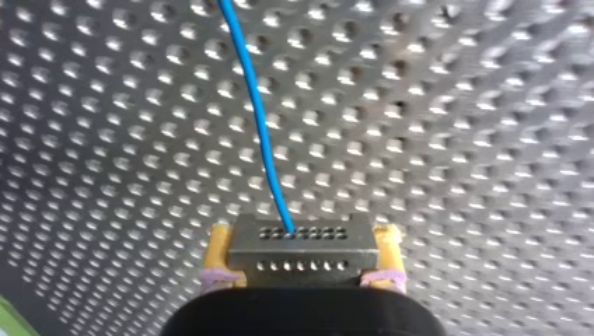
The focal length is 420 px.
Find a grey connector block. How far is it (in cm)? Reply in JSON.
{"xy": [318, 256], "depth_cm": 11.1}
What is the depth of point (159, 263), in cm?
30.9
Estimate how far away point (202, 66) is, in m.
0.20
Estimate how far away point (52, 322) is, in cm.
39.8
